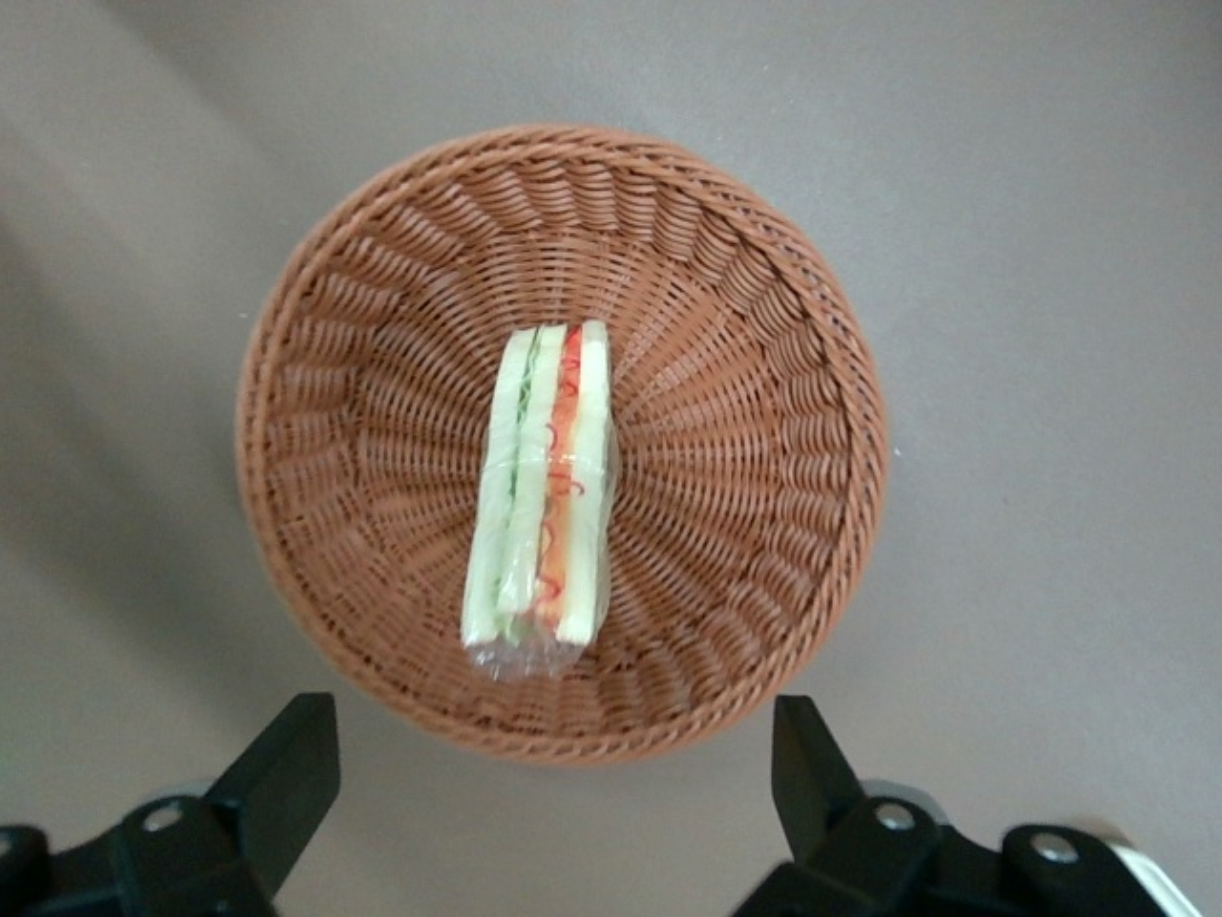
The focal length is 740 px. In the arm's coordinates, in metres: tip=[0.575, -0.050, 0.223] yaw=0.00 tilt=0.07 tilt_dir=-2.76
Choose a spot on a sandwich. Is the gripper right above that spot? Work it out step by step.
Sandwich: at (547, 503)
Spot straight below the gripper: (606, 531)
Gap right in the picture ~ -0.023 m
Gap up in the picture ~ 0.013 m
Picture right, in the arm's axes = (cos(yaw), sin(yaw)) = (cos(0.00), sin(0.00)) = (1.000, 0.000)
Picture up, in the arm's axes = (-sin(yaw), cos(yaw)) = (0.000, 1.000)
Move = gap right * picture right + gap up * picture up = -0.023 * (1.000, 0.000) + 0.013 * (0.000, 1.000) = (-0.023, 0.013) m
New position = tip + move = (0.575, -0.050) + (-0.023, 0.013) = (0.552, -0.037) m
Distance to move = sqrt((-0.023)**2 + 0.013**2) = 0.026 m
Lined up (within 0.02 m)? 0.026 >= 0.02, so no
